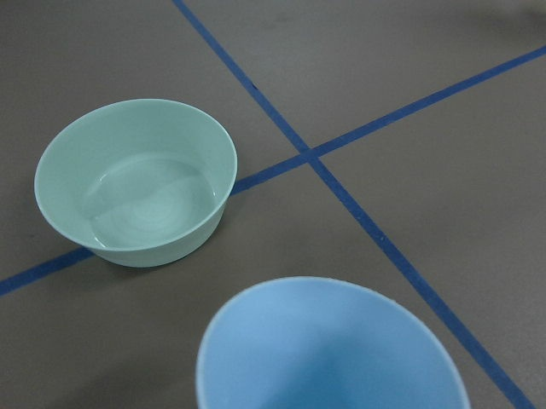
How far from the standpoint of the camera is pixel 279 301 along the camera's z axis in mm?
152

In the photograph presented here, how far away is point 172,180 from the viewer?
289 millimetres

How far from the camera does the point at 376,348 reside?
0.512ft

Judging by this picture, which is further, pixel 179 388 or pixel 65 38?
pixel 65 38

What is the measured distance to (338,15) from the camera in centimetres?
44.0

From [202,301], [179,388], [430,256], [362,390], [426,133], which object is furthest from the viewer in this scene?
[426,133]

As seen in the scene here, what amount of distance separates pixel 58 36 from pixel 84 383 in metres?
0.333

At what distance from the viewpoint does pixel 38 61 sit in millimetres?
362

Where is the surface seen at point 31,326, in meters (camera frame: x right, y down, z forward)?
(-0.139, 0.071, 0.226)

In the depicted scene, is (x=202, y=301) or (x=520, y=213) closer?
(x=202, y=301)

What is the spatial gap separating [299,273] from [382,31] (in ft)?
0.998

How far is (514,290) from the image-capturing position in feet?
0.847

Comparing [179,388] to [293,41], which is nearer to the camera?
[179,388]

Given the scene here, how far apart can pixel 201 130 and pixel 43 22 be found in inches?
10.03

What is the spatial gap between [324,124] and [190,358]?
214mm

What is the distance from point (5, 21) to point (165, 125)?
0.253 m

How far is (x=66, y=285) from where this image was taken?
24.2cm

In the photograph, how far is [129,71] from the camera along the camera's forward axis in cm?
36.3

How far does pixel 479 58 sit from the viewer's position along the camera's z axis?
1.337 ft

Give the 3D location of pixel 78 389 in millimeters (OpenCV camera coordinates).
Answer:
(-104, 100, 209)

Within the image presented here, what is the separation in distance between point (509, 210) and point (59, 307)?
1.040 feet

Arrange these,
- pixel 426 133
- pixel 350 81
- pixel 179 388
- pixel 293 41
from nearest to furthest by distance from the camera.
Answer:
1. pixel 179 388
2. pixel 426 133
3. pixel 350 81
4. pixel 293 41

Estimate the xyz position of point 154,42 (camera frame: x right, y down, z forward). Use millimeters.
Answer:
(-117, -160, 390)
